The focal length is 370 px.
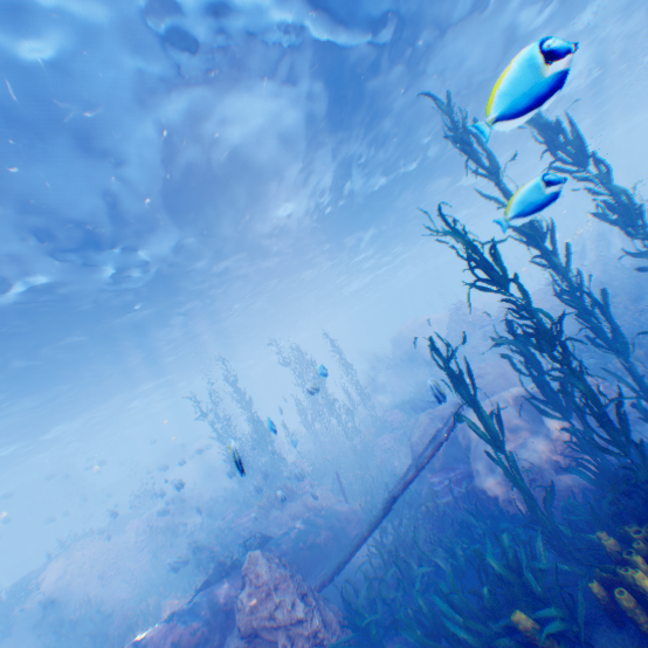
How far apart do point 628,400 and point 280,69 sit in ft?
45.2

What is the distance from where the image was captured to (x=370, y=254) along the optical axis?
35.5 meters

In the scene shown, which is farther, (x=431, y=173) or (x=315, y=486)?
(x=431, y=173)

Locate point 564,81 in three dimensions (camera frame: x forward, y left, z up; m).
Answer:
(2.53, -1.63, 1.66)

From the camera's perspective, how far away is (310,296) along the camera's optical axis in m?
38.6

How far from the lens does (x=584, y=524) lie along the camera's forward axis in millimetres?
6456

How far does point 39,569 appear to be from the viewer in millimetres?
21947

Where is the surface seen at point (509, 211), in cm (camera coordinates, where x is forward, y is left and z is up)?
(435, -214, 132)

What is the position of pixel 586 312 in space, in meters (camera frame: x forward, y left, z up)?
(6.92, -4.75, 0.22)

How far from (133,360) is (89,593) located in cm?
1459

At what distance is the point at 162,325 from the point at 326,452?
43.4 feet

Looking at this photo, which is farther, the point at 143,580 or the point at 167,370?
the point at 167,370

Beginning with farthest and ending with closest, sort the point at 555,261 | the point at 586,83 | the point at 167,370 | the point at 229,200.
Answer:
1. the point at 167,370
2. the point at 586,83
3. the point at 229,200
4. the point at 555,261

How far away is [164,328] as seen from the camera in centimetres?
2467

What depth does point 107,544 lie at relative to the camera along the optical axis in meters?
20.9

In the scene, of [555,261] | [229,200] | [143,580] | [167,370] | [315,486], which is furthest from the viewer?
[167,370]

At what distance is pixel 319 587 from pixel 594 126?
147 ft

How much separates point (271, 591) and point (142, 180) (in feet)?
37.6

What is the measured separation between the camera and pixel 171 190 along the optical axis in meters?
12.6

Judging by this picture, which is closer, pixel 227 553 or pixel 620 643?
pixel 620 643

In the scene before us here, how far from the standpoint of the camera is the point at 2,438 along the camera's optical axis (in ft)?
92.6

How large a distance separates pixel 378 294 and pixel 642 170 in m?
38.1

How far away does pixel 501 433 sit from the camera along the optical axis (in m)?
6.31
